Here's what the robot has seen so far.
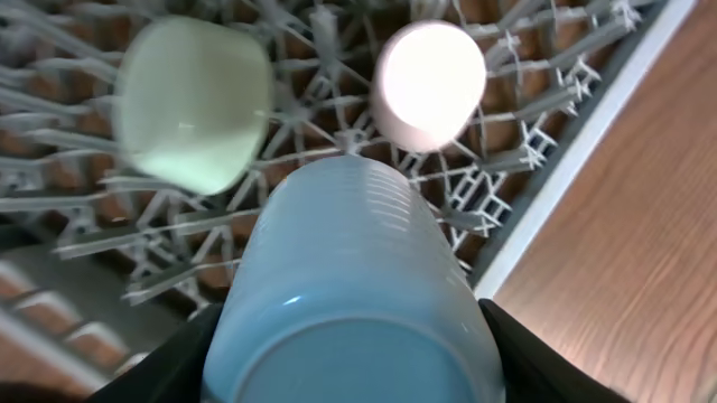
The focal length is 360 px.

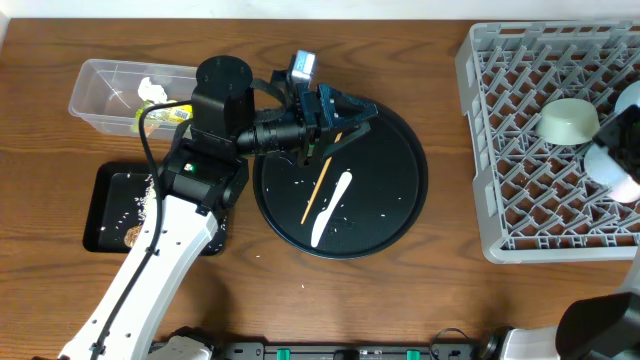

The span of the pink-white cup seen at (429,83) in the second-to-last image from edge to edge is 6 cm.
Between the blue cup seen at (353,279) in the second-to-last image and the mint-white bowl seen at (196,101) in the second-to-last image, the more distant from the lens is the mint-white bowl.
